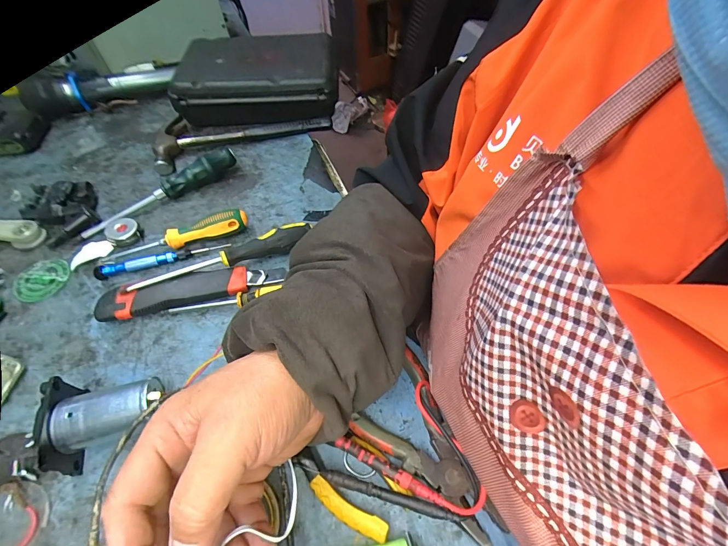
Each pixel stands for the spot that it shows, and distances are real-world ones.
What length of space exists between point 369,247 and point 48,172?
0.50 meters

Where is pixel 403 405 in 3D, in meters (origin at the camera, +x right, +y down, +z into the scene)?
(0.035, 0.116, 0.304)

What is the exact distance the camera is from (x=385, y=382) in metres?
0.26

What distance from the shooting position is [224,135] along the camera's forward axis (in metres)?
0.51

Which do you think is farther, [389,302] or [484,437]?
[389,302]

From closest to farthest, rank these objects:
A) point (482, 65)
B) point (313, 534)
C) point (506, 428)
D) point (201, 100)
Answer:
point (506, 428) → point (482, 65) → point (313, 534) → point (201, 100)

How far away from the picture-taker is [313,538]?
255 mm

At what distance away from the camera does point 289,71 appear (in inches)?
19.93

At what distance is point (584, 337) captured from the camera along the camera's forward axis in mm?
133

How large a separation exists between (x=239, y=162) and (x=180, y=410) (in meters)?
0.38

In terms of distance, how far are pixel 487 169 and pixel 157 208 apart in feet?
1.32

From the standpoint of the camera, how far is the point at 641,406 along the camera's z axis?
0.371 ft

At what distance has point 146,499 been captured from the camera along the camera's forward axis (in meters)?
0.18

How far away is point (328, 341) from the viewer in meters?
0.22

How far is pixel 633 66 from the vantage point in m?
0.16

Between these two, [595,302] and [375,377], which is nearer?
[595,302]

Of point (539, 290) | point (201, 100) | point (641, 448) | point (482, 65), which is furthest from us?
point (201, 100)

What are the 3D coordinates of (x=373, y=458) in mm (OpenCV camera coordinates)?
(7, 137, 254)

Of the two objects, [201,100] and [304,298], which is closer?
[304,298]

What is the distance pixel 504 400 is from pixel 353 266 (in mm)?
136

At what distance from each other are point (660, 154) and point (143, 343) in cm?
40.4

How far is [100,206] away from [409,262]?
0.41m

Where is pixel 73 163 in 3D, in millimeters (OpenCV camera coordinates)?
(-410, -155, 489)
